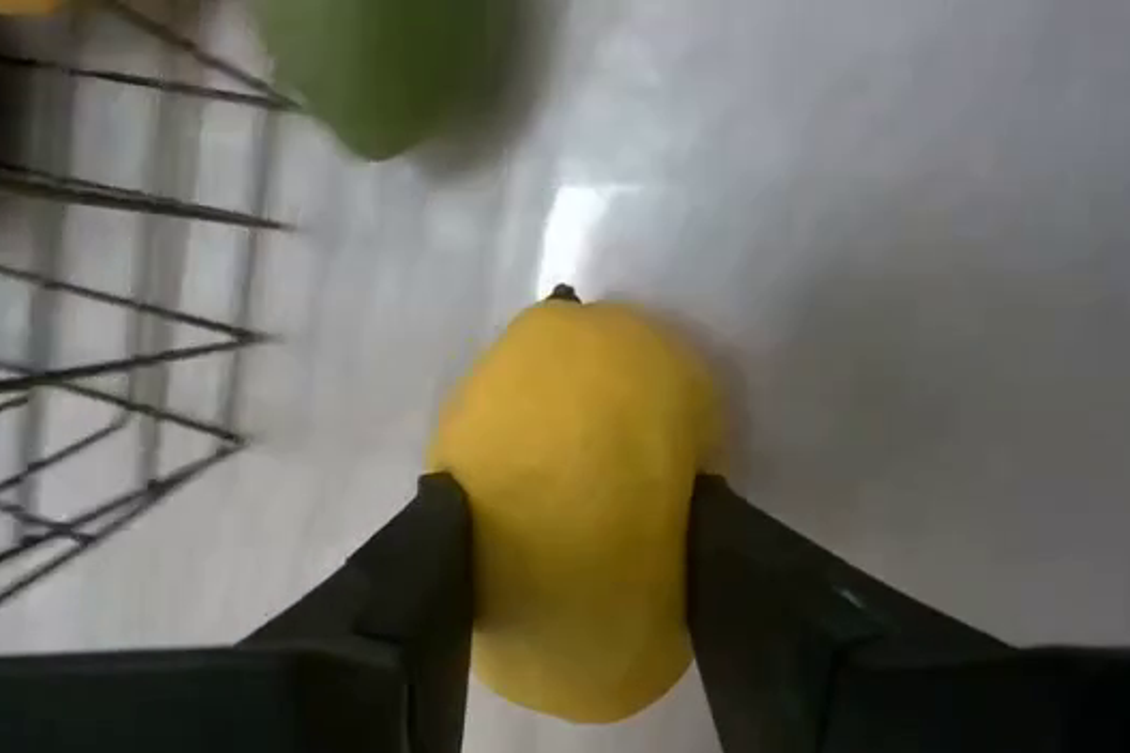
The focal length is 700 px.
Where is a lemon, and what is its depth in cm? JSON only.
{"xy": [581, 426], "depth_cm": 9.1}
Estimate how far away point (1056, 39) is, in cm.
11.4
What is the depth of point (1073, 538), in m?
0.123
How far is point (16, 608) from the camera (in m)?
0.191
